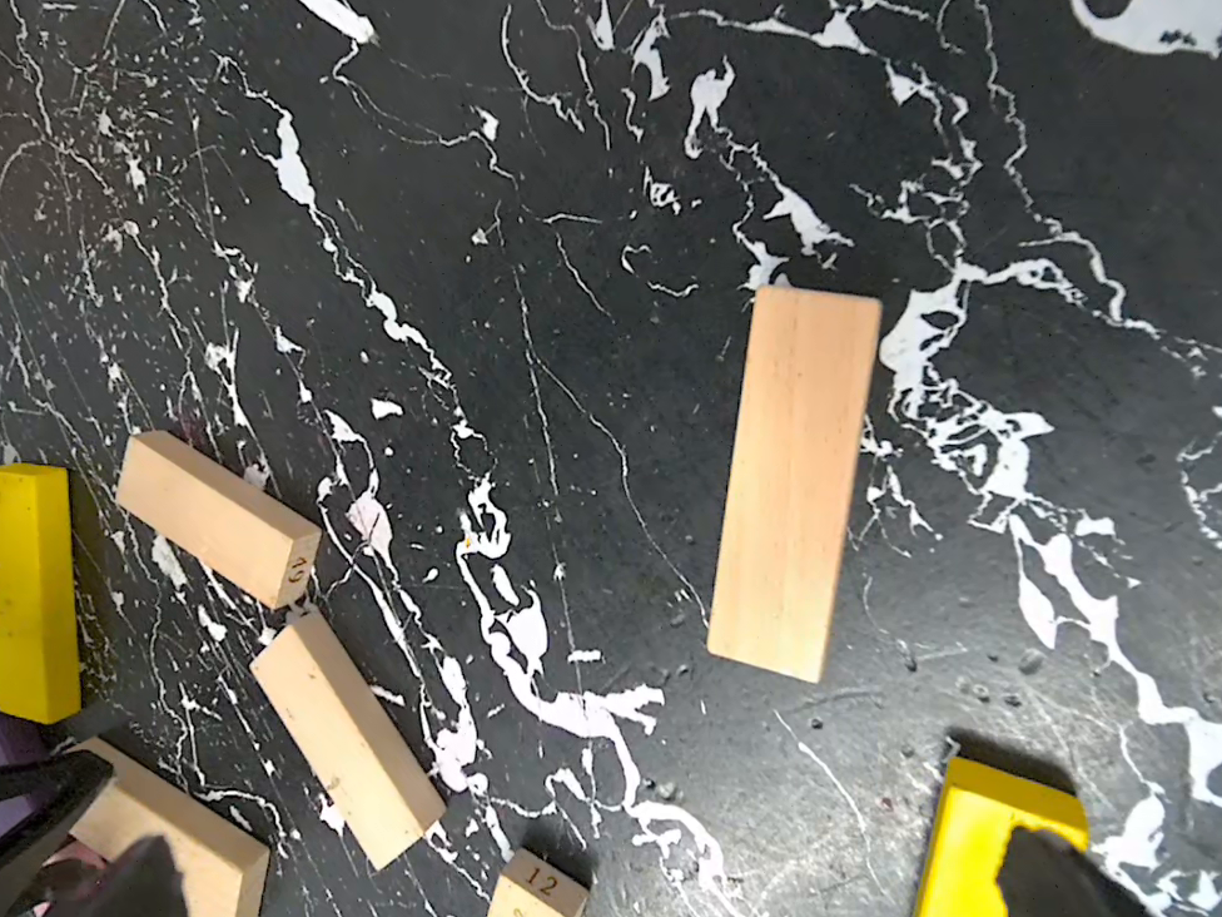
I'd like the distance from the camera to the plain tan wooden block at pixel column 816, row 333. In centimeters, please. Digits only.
20.2

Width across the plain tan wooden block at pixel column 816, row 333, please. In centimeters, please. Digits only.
2.9

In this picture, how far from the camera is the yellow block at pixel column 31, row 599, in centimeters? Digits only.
31.8

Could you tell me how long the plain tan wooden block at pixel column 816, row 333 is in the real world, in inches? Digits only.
3.5

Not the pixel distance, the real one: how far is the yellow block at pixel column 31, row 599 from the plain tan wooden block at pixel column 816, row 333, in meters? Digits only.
0.303

